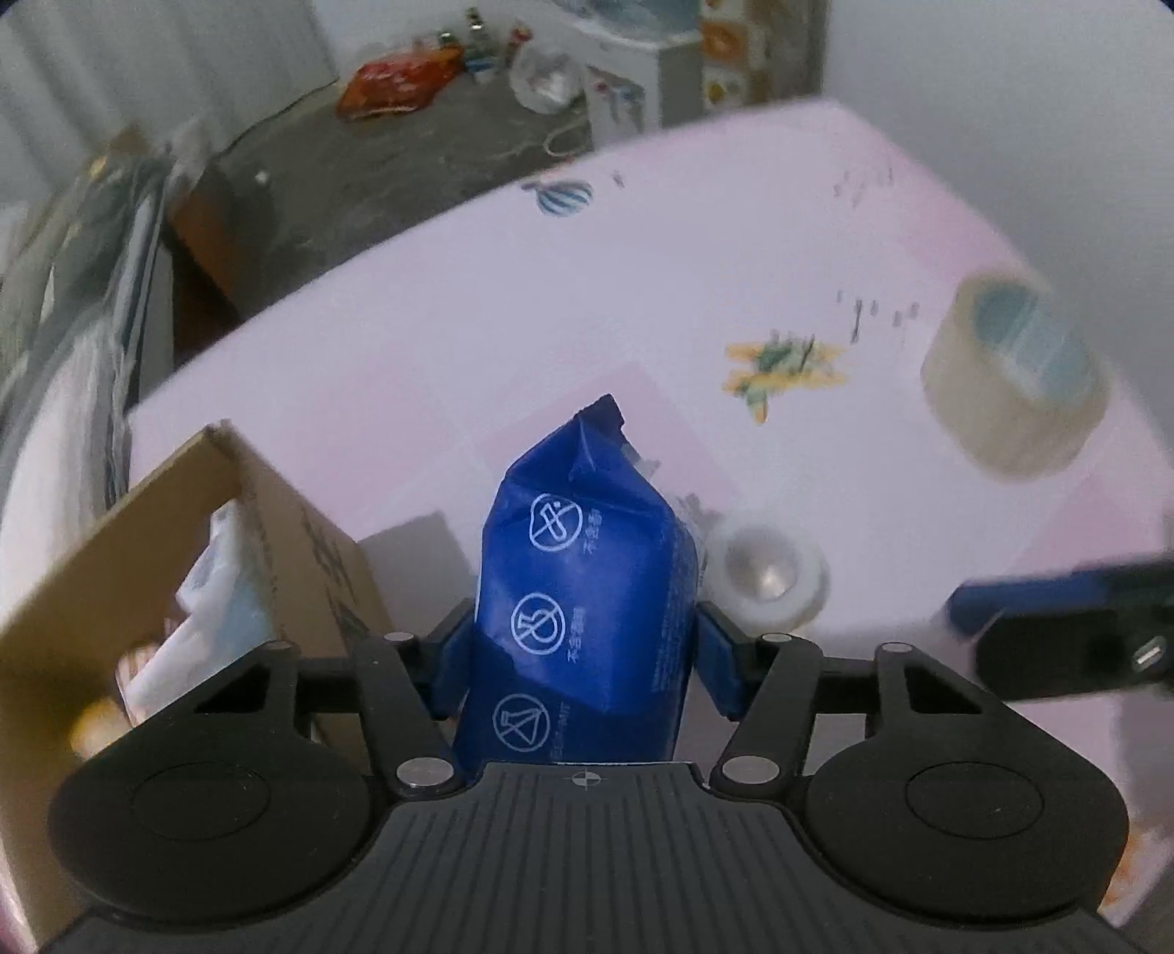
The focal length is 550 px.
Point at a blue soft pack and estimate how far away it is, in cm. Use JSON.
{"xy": [588, 564], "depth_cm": 13.1}
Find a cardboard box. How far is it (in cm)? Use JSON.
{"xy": [336, 597], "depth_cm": 17.6}
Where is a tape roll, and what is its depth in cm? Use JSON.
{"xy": [1000, 405], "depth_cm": 19.1}
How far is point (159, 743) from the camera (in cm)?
5.4
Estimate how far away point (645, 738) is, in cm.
12.0
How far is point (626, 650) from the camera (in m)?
0.124
